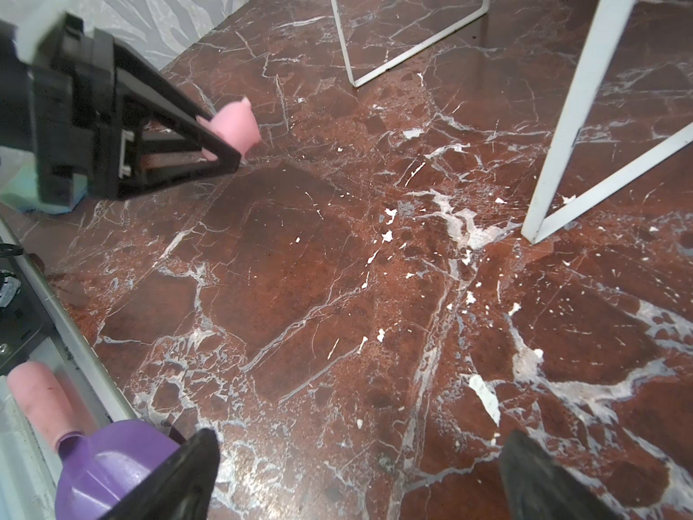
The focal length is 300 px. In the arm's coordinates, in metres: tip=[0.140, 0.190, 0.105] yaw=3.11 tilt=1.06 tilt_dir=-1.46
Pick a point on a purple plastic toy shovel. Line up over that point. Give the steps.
Purple plastic toy shovel: pixel (108, 464)
Spot straight below the gripper: (396, 459)
Error right in the image ~ -0.177 m
Error up in the image ~ -0.001 m
Image right, in the arm's axes = (cos(yaw), sin(yaw)) = (cos(3.11), sin(3.11)) = (-1.000, 0.032)
Image up, in the arm's axes = (-sin(yaw), cos(yaw)) = (-0.032, -1.000)
Move = error right * image right + error up * image up = -0.177 * (-1.000, 0.032) + (-0.001) * (-0.032, -1.000) = (0.177, -0.005) m
New position = tip + move = (0.140, 0.190) + (0.177, -0.005) = (0.317, 0.185) m
Distance to move = sqrt(0.177**2 + (-0.005)**2) = 0.177 m
Already lined up (within 0.02 m)? 0.177 >= 0.02, so no
